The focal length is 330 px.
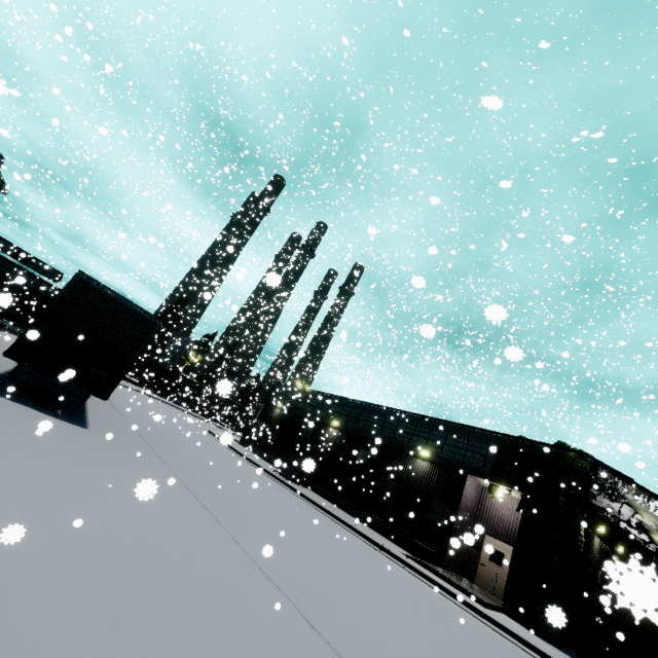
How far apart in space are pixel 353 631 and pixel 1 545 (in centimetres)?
572

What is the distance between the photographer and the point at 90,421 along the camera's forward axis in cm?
1081

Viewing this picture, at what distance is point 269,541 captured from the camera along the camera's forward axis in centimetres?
884

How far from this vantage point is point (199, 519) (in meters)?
6.85

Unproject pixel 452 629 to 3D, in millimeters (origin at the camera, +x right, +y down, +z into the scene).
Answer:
(3519, 8541, 9344)

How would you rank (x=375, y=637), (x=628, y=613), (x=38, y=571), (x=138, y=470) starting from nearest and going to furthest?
(x=38, y=571) < (x=375, y=637) < (x=138, y=470) < (x=628, y=613)

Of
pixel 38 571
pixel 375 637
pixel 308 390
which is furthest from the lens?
pixel 308 390

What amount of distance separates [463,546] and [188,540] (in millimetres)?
18243

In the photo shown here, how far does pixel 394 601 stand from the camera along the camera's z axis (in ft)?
29.9

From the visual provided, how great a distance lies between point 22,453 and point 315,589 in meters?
6.23

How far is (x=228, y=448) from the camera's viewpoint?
91.9ft

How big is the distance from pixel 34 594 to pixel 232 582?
9.04ft

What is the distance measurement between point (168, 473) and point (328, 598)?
5.29 metres

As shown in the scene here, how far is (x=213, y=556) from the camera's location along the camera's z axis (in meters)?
5.46

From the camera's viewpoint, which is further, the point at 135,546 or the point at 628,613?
the point at 628,613

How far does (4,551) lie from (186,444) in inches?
654

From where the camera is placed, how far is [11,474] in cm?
476

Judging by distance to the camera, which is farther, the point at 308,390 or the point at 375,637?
the point at 308,390

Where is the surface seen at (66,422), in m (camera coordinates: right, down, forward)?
(-7.28, 2.58, 9.12)

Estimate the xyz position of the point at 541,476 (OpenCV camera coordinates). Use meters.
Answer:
(10.57, 7.34, 16.38)

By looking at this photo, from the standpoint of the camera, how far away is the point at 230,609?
13.7 ft

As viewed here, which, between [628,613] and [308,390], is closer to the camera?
[628,613]

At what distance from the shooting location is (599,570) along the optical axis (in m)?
17.2
